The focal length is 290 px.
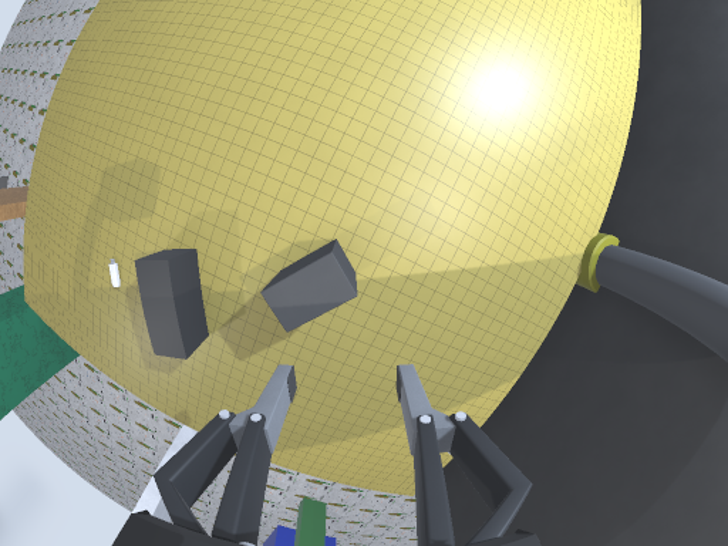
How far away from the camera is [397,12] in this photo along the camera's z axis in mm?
239

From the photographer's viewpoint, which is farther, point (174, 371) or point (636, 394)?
point (174, 371)

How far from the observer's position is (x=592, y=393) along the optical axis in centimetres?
26.3

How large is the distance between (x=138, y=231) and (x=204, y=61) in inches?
9.01

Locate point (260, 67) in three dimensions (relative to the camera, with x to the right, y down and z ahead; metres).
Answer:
(-0.116, -0.232, 0.252)

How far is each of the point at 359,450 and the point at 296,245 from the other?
0.33 metres

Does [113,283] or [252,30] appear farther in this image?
[113,283]

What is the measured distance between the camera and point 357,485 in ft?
1.37

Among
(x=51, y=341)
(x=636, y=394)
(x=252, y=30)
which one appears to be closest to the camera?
(x=636, y=394)

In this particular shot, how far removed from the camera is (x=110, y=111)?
0.793ft

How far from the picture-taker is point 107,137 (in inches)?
9.90

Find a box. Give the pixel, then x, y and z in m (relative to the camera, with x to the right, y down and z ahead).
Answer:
[312, 286], at (-0.043, 0.011, 0.237)

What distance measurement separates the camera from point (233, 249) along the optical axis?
0.30 meters

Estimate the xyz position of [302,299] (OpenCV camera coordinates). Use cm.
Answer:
(-5.3, 2.2, 23.9)

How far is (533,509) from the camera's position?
0.783 ft

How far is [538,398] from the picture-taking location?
1.141 ft

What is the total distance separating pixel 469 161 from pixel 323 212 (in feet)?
0.57

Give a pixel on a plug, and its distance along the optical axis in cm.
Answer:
(114, 273), 29.3 cm

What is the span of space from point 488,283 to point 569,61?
0.35m

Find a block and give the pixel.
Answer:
(172, 302)
